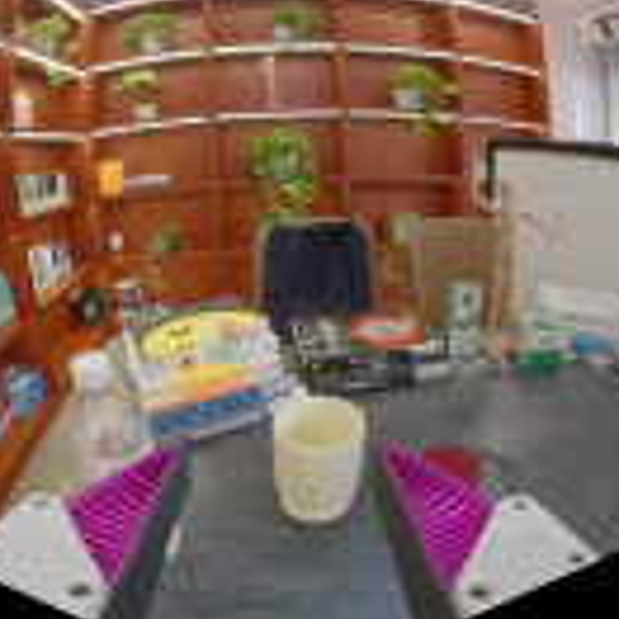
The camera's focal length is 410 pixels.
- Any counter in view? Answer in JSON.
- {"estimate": true}
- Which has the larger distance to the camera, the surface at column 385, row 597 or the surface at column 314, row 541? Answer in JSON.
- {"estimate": "surface at column 314, row 541"}
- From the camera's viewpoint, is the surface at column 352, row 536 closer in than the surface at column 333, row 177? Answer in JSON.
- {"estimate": true}
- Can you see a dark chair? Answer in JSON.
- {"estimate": true}
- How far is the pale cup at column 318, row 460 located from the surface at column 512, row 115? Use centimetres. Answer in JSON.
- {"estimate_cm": 308.6}
